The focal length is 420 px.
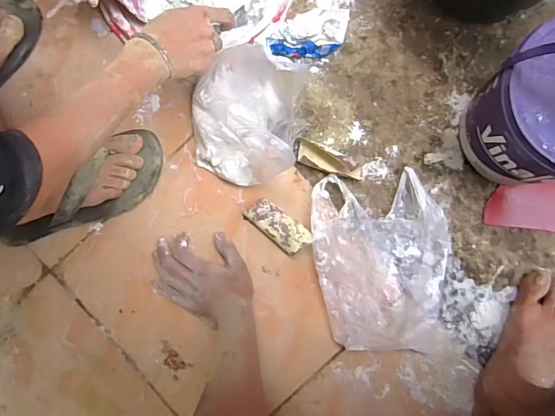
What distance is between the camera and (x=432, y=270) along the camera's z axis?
2.039 ft

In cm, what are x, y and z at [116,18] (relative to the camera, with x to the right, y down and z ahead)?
(-25.1, -29.6, 65.6)

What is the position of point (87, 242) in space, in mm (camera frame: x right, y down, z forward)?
(-306, 55, 675)

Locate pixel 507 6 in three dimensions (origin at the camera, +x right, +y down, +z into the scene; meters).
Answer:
(0.322, -0.284, 0.588)

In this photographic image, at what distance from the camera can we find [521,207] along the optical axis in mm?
690

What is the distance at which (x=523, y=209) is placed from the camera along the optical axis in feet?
2.250

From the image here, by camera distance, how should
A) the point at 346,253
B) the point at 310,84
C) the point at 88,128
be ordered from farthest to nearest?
the point at 310,84
the point at 346,253
the point at 88,128

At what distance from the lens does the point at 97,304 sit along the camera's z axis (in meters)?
0.675

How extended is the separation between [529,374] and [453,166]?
0.305 m

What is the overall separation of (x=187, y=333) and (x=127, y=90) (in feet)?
1.233

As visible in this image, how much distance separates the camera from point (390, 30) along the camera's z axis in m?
0.654

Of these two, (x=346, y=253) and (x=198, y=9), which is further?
(x=346, y=253)

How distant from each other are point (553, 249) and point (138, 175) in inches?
25.12

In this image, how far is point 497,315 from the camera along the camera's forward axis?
24.75 inches

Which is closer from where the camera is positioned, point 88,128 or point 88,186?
point 88,128

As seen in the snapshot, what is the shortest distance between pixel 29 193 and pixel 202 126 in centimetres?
26.5

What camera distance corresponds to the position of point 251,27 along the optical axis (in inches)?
25.51

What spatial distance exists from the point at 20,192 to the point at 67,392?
416mm

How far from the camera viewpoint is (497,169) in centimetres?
56.4

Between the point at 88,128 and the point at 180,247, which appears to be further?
the point at 180,247

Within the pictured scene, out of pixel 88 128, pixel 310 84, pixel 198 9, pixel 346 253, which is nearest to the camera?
pixel 88 128

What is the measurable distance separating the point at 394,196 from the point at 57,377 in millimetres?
607

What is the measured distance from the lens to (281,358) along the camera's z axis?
64.7 centimetres
